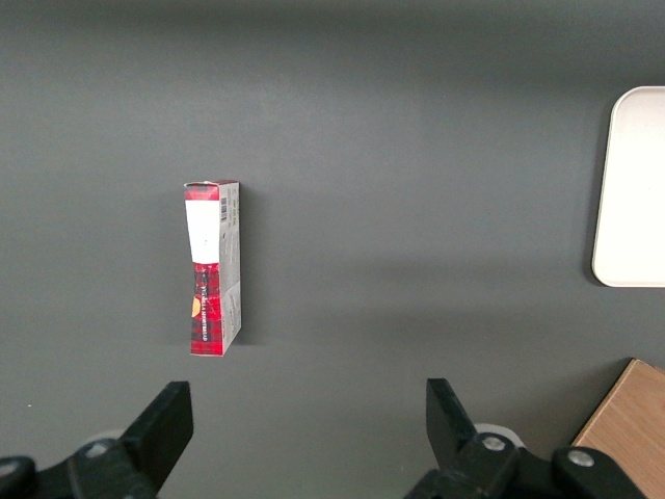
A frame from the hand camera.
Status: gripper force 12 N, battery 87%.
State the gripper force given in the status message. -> The gripper force is 12 N.
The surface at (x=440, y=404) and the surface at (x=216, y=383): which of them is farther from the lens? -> the surface at (x=216, y=383)
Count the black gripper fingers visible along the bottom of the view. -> There are two black gripper fingers.
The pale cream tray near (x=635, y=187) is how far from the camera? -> 538 mm
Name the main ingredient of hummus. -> Chickpeas
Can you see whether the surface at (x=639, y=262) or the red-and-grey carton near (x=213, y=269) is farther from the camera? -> the surface at (x=639, y=262)
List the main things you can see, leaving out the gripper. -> A red and white box, a pale tray, a wooden piece
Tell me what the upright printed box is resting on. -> It is resting on a plain grey surface.
